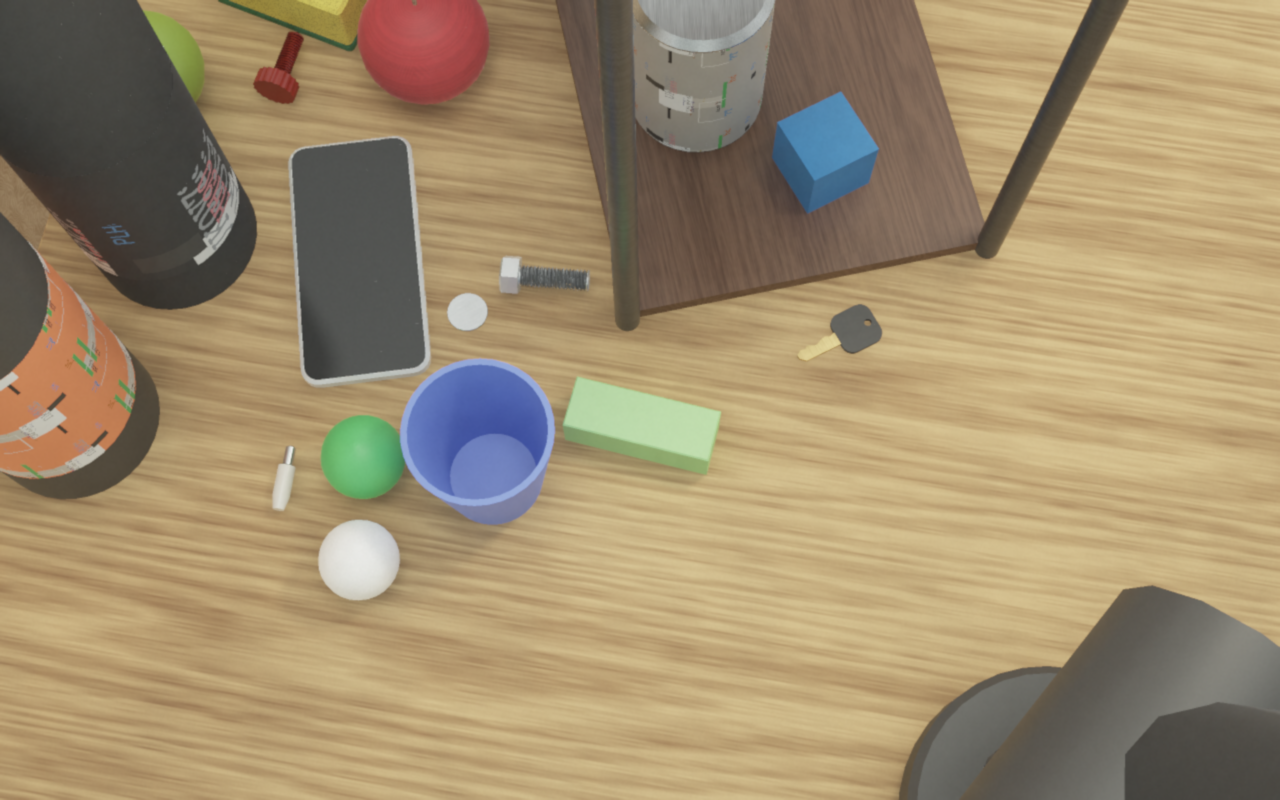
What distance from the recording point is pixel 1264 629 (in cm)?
75.4

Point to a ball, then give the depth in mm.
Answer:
(358,560), 729 mm

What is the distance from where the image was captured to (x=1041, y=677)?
0.71 metres

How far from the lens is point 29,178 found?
0.68 metres

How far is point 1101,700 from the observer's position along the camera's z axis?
21.34 inches

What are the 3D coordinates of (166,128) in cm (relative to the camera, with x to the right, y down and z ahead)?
(-21.5, -12.3, 68.3)

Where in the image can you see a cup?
(479,439)

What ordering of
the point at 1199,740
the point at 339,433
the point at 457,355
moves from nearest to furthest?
1. the point at 1199,740
2. the point at 339,433
3. the point at 457,355

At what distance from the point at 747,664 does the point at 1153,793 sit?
274 millimetres

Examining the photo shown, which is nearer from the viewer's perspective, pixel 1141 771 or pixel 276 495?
pixel 1141 771

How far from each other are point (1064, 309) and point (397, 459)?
36.4 centimetres

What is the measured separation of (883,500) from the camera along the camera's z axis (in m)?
0.78

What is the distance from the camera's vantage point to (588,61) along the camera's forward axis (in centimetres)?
85.2

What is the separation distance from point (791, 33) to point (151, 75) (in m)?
0.37

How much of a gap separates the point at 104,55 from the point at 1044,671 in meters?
0.50

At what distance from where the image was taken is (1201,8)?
0.87 metres

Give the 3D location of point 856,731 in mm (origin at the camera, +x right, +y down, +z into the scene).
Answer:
(106, 163, 739)

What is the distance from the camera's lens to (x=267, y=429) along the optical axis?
79.2 centimetres

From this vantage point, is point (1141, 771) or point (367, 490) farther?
point (367, 490)
